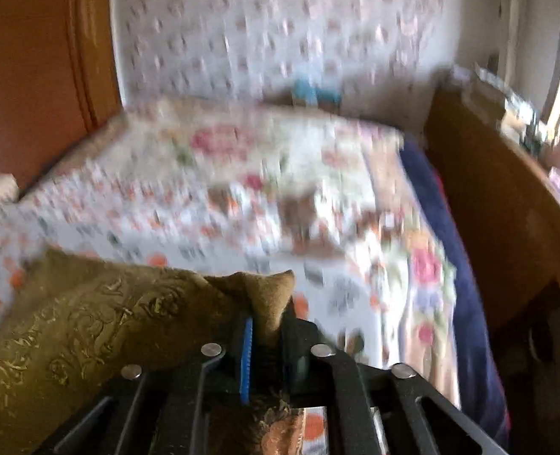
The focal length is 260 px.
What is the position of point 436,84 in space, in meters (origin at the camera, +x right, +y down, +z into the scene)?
(1.122, -1.020, 1.424)

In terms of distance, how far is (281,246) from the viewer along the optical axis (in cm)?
56.4

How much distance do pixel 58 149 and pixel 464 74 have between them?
86.70 inches

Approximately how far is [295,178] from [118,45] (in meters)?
1.82

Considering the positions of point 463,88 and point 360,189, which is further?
point 463,88

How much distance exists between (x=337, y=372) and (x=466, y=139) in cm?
169.2

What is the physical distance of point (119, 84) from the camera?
1.53 m

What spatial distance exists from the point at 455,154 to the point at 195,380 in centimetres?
177.9

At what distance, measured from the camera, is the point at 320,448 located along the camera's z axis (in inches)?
5.29

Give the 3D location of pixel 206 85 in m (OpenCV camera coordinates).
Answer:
(-0.503, -1.008, 1.610)

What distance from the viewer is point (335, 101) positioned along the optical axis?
1497 millimetres

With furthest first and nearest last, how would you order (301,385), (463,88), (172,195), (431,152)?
(431,152) → (463,88) → (172,195) → (301,385)

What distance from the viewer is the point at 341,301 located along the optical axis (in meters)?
0.22

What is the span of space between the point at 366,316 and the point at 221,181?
0.60 meters

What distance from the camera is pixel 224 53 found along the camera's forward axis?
145.0cm

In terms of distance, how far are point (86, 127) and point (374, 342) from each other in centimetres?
124.5

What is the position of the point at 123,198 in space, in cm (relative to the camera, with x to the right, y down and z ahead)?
(-42.0, -8.0, 61.8)

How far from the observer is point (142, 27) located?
49.49 inches

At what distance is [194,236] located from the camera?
551 millimetres

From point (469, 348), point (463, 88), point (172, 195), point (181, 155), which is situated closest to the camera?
point (469, 348)

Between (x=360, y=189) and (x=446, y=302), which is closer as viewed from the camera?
(x=446, y=302)

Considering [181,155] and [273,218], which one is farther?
[181,155]

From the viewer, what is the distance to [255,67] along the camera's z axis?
1.52 m
